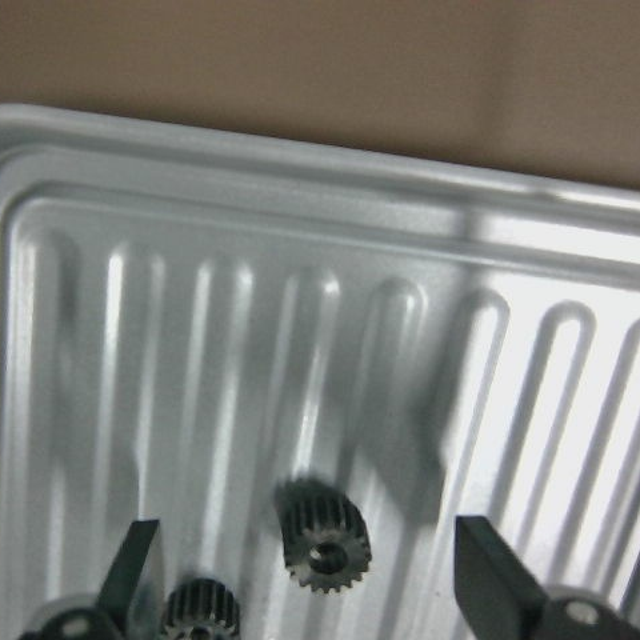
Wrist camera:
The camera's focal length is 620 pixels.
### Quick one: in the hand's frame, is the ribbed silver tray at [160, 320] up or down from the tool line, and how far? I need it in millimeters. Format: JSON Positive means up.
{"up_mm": 60}

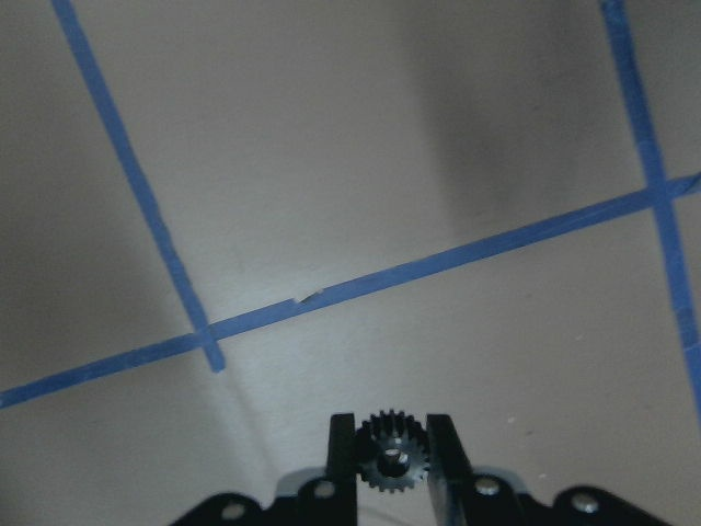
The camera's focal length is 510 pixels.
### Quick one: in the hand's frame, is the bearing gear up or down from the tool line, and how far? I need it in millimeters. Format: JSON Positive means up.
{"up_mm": 9}

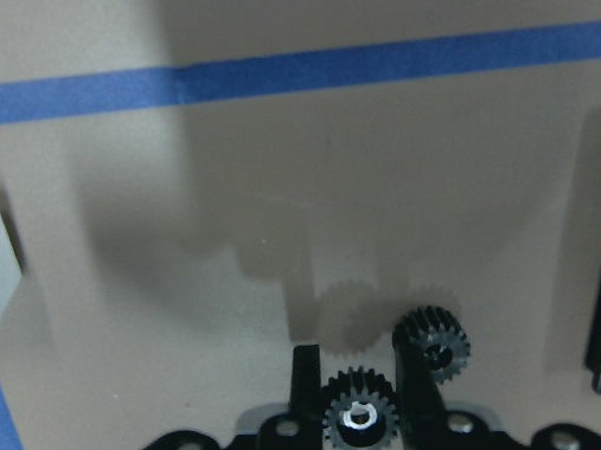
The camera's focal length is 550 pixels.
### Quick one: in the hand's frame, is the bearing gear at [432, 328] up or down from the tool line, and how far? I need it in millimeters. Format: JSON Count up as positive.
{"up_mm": 15}

